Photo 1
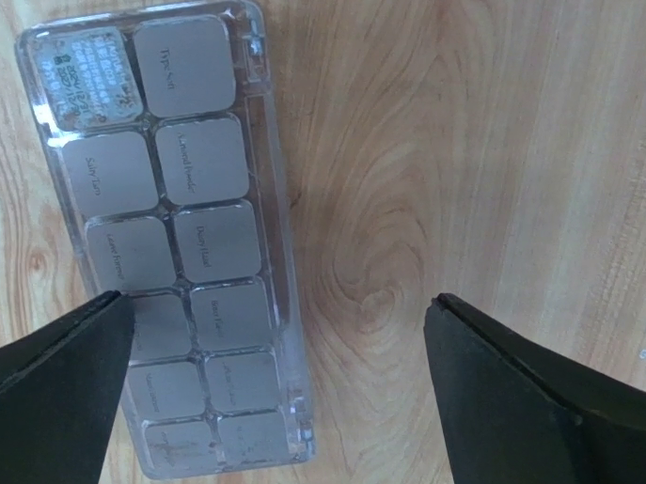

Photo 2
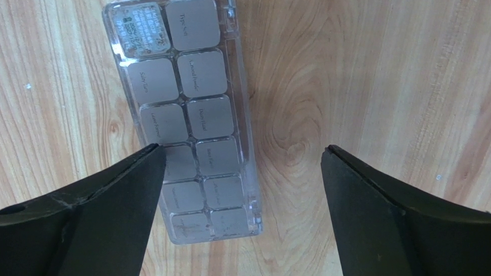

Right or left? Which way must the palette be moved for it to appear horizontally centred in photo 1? Right
